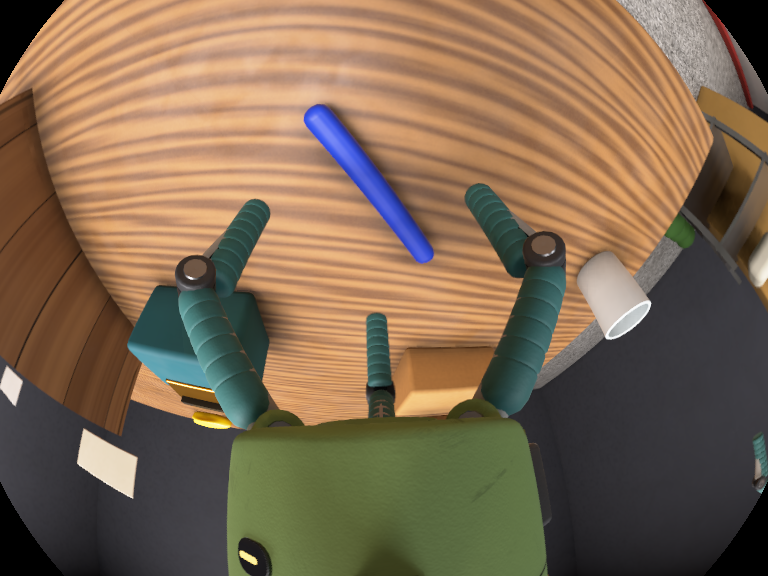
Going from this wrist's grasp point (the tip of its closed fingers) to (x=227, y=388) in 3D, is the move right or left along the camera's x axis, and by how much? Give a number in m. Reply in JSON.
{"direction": "left", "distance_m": 0.031}

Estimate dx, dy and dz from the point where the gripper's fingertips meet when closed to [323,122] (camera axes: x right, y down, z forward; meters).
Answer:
(-0.028, -0.075, -0.004)

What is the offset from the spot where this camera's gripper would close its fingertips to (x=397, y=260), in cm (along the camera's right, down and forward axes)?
(1.9, -0.5, 10.2)

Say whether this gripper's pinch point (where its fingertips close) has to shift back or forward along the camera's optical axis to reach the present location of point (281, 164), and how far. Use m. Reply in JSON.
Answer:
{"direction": "forward", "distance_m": 0.028}

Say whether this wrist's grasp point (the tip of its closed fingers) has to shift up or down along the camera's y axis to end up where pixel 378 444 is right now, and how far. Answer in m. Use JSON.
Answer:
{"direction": "down", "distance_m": 0.043}

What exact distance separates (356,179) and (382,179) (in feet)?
0.06

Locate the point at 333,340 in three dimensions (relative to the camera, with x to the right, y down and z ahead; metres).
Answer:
(-0.065, 0.067, 0.323)

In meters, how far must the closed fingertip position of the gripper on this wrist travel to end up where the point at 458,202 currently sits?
0.10

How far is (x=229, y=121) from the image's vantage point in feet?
0.41

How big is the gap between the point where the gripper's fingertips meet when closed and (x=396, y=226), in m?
0.06

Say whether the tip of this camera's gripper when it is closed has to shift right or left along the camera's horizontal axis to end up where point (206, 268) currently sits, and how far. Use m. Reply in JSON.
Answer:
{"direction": "left", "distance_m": 0.047}

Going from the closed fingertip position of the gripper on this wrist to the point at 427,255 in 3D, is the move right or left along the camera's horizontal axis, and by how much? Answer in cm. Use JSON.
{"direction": "right", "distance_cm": 4.2}

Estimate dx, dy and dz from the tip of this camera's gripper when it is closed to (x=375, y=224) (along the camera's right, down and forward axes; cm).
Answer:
(0.0, -3.0, 7.3)

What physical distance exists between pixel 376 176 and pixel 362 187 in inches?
0.46

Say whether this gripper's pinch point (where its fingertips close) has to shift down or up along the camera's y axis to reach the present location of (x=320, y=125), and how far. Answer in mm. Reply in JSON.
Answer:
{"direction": "up", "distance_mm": 73}

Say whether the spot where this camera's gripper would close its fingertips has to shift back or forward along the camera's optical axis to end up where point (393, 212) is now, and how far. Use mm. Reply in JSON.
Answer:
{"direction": "forward", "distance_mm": 46}

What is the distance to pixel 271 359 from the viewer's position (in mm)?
358

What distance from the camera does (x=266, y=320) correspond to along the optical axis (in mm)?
285

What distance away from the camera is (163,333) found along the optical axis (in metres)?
0.19

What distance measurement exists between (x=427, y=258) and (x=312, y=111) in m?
0.14
